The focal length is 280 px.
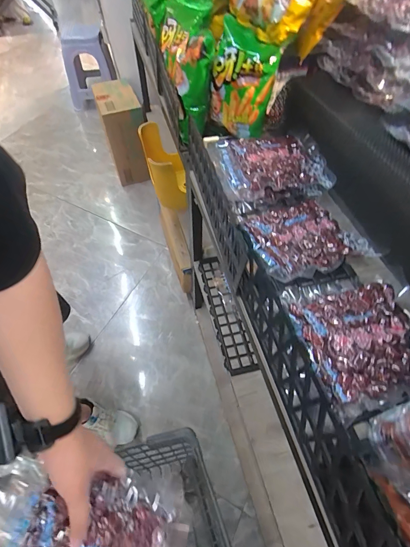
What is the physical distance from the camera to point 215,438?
1.049m

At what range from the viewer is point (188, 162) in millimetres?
662

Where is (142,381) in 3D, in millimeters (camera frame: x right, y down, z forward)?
(-257, 439, 1171)

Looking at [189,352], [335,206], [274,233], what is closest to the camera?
[274,233]

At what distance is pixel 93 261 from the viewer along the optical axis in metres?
1.497

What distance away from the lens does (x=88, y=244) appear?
1563 millimetres

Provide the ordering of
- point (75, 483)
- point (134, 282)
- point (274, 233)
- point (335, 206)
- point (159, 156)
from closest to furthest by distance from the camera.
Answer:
point (75, 483), point (274, 233), point (335, 206), point (159, 156), point (134, 282)

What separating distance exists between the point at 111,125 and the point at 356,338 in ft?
5.210

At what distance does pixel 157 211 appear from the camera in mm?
1715

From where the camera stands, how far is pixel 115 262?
1509mm

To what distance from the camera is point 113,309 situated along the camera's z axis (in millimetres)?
1357

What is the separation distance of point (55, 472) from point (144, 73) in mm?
1685

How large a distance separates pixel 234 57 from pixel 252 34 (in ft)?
0.215

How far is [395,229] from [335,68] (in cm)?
33.3

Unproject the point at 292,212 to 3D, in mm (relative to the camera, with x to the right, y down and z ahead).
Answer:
(166, -117, 538)

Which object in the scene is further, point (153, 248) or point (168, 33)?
point (153, 248)

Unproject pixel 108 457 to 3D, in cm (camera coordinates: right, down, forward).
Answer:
(-13.0, 24.6, 38.6)

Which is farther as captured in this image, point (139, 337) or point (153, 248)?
point (153, 248)

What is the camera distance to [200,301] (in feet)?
4.194

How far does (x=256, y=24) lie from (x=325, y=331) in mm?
577

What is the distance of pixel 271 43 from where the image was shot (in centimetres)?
51.5

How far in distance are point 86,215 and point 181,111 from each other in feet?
4.187

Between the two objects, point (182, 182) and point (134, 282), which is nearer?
point (182, 182)
